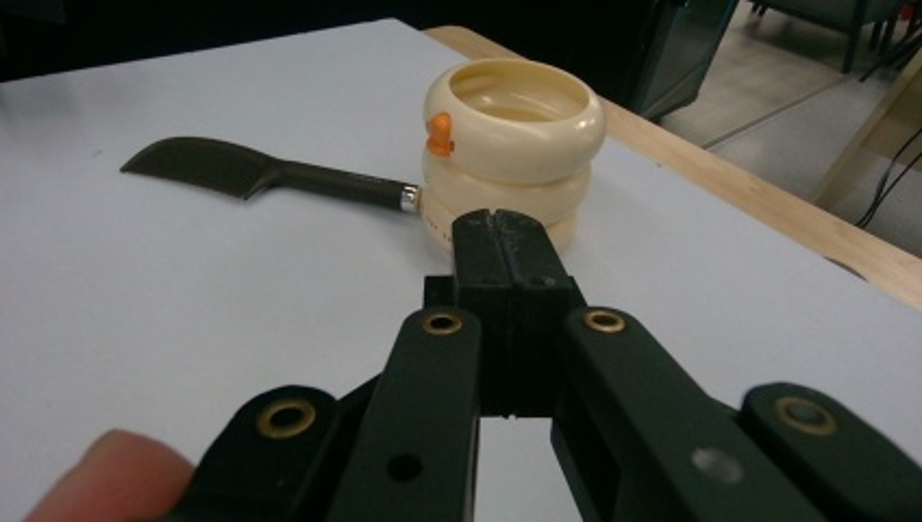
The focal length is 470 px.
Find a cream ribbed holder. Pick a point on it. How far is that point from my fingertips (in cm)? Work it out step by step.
Where the fingertips would meet: at (497, 288), depth ≈ 11.2 cm
Cream ribbed holder: at (501, 168), depth ≈ 24.1 cm
Forward = object depth - fingertip depth = 24.1 - 11.2 = 12.9 cm
Right of the fingertips ≈ 1.2 cm
Down from the fingertips ≈ -5.3 cm
Total distance = √(forward² + right² + down²) = √(12.9² + 1.2² + (-5.3)²) = 14.0 cm
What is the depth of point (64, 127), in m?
0.37
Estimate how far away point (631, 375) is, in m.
0.06
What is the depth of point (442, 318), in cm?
7.9
